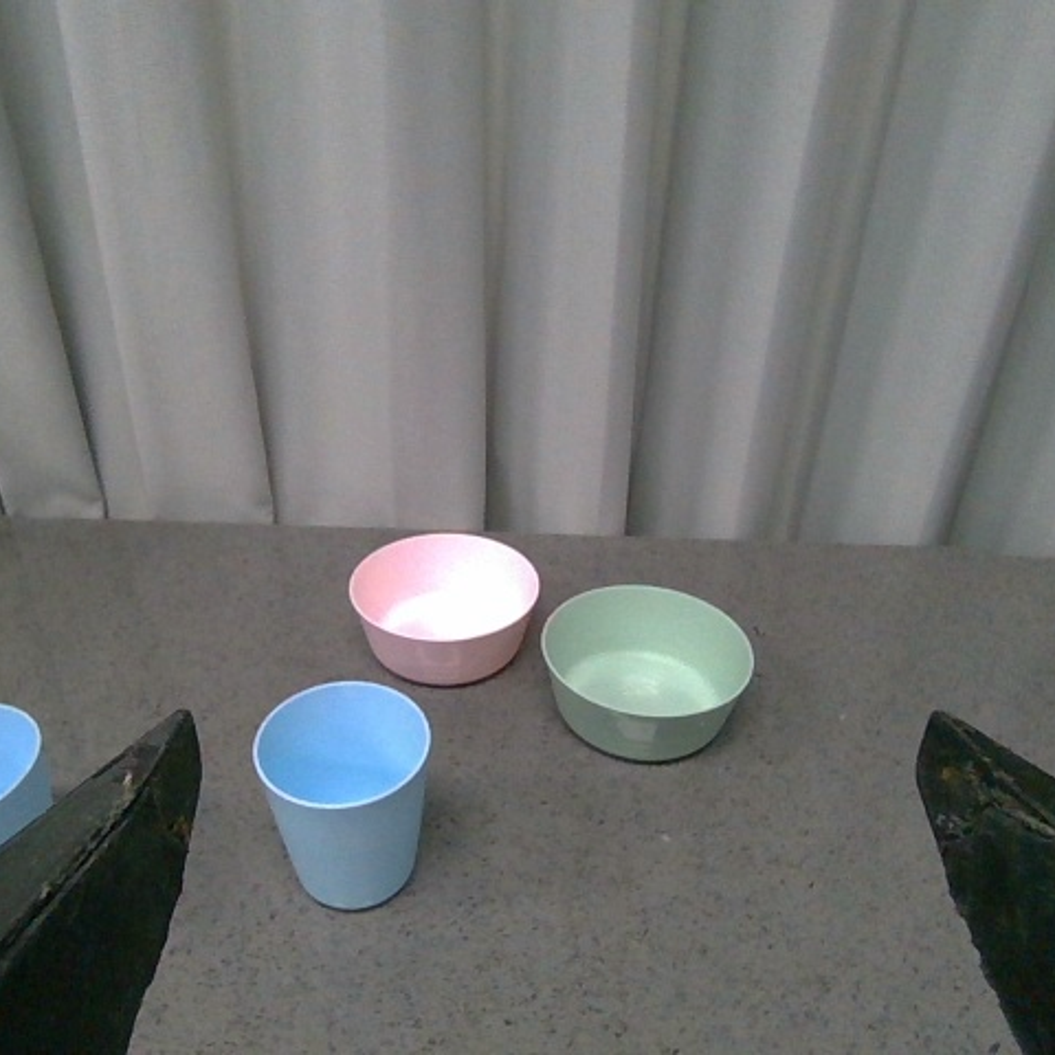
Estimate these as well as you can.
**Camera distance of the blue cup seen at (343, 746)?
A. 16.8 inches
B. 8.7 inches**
A. 16.8 inches

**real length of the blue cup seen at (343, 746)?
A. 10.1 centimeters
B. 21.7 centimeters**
A. 10.1 centimeters

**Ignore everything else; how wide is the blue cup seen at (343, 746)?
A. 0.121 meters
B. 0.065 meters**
B. 0.065 meters

